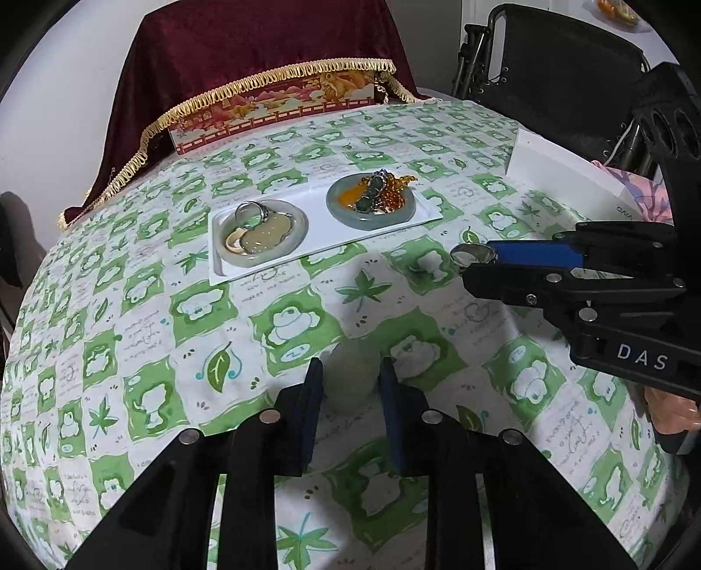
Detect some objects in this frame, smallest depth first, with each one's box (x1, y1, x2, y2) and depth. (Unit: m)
- silver ring: [234, 201, 269, 229], 0.192 m
- white rectangular tray: [208, 181, 442, 285], 0.192 m

